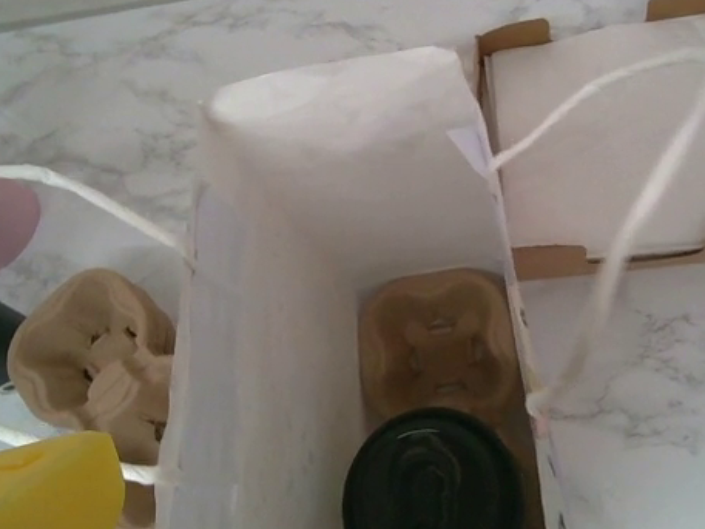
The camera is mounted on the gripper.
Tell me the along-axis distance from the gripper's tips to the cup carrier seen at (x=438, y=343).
30.2 centimeters

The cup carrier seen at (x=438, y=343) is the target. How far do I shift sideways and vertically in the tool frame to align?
1.4 centimeters right; 18.8 centimeters down

